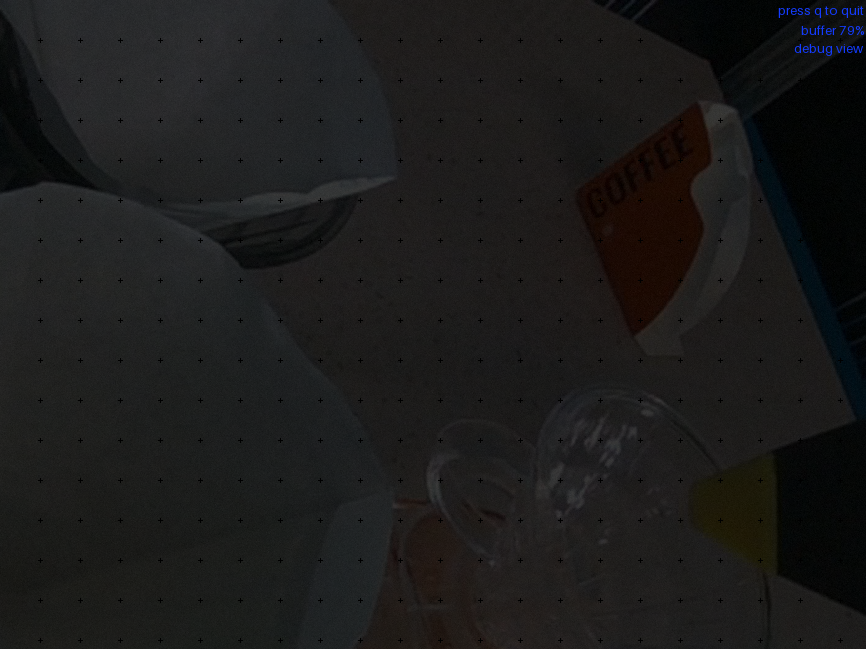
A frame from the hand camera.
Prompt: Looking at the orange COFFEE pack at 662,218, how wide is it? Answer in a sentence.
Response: Width-wise, the orange COFFEE pack at 662,218 comes in at 10.4cm.

